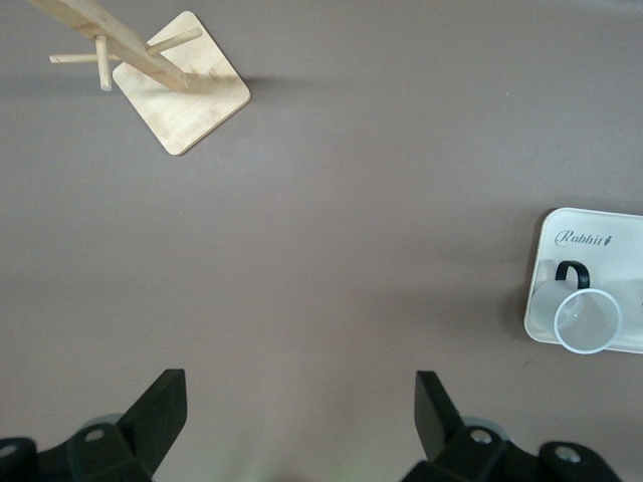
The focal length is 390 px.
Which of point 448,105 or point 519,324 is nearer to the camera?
point 448,105

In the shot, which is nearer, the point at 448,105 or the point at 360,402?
the point at 448,105

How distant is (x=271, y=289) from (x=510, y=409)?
0.455m

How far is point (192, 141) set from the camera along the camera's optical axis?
0.607m

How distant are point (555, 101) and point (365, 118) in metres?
0.291

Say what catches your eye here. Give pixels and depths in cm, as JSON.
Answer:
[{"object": "cup", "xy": [588, 319], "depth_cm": 59.1}, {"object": "tray", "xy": [593, 236], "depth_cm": 61.4}]

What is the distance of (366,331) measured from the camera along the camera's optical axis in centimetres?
64.8

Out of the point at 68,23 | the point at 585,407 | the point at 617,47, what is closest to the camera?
the point at 68,23

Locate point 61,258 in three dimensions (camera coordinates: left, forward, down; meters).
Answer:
(0.440, 0.646, 0.022)

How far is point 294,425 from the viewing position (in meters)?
0.674

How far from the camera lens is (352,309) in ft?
2.111

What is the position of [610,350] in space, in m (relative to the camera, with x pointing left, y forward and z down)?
(-0.474, 0.641, 0.175)

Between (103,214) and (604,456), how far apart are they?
3.082 feet

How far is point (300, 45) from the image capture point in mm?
591

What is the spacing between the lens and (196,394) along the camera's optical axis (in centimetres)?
67.1

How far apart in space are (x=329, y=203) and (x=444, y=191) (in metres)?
0.183

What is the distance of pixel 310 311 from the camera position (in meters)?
0.646

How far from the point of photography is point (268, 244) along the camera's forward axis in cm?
63.3
